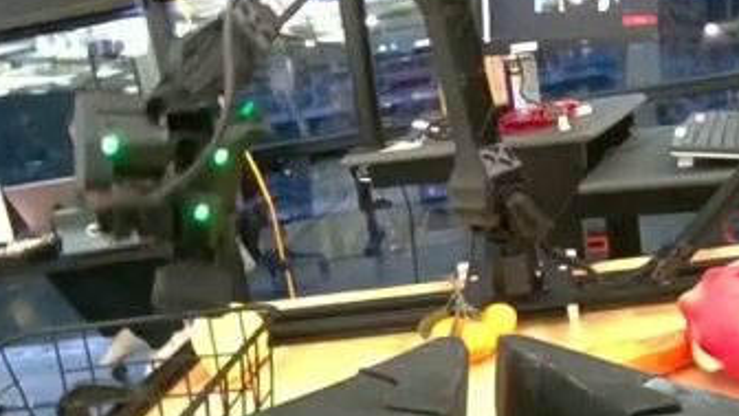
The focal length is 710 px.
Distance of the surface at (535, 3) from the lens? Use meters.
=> Approximately 1.146 m.
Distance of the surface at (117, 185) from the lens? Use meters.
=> Approximately 0.567 m.
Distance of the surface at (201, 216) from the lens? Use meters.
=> Approximately 0.589 m.
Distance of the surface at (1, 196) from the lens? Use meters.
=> Approximately 2.878 m.
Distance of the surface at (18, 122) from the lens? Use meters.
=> Approximately 3.530 m.
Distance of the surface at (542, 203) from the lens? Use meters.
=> Approximately 1.148 m.
